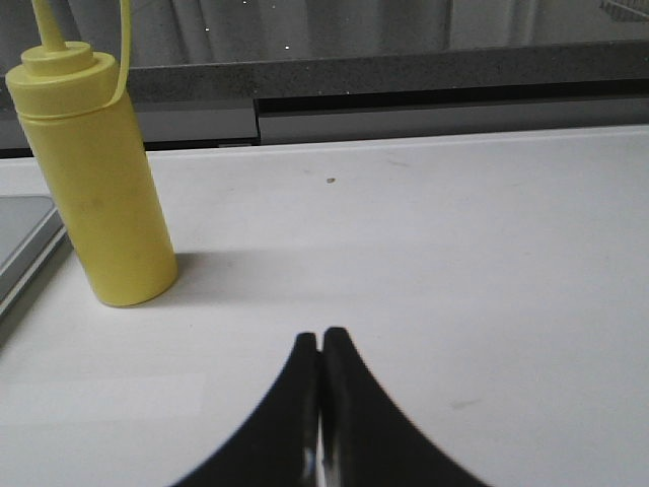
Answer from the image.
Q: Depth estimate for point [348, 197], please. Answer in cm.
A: 46.9 cm.
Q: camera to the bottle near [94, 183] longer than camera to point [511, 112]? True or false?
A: False.
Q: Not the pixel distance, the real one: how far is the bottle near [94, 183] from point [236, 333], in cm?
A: 12.8 cm.
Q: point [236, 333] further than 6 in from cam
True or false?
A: True.
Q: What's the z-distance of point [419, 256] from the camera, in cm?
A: 38.9 cm.
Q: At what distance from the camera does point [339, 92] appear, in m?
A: 0.532 m.
